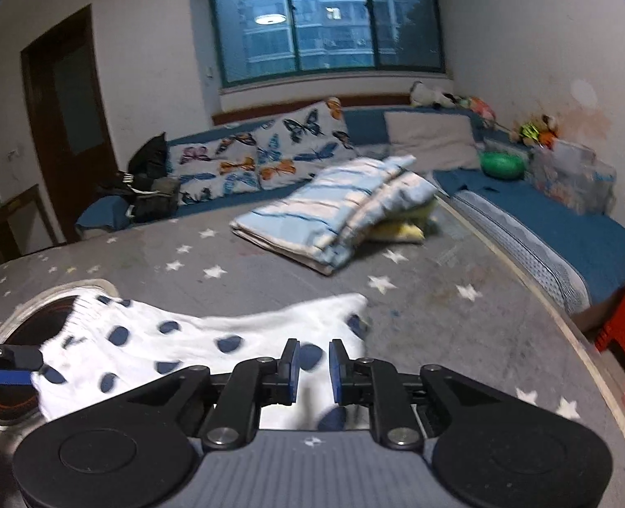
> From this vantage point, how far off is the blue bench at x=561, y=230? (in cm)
roughly 92.8 cm
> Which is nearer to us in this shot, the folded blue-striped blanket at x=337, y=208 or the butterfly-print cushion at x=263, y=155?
the folded blue-striped blanket
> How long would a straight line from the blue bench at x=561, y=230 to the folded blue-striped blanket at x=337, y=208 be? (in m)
roughly 1.130 m
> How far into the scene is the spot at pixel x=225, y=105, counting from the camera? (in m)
roughly 2.319 m
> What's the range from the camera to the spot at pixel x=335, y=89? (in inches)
roughly 90.3 in
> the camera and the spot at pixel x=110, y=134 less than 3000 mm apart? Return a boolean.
true
